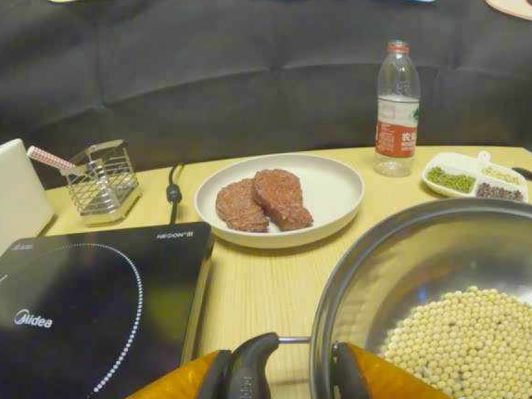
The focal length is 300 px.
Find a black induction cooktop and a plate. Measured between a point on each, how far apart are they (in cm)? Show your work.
Black induction cooktop: pixel (77, 321), depth ≈ 16.8 cm
Plate: pixel (333, 182), depth ≈ 39.5 cm
Gap across the image ≈ 26.5 cm
Depth gap = 39.5 - 16.8 = 22.7 cm
Total distance = √(gap across the image² + depth gap²) = √(26.5² + 22.7²) = 34.9 cm
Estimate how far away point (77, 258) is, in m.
0.231
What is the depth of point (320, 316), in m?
0.145
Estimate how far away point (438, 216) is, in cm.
20.0
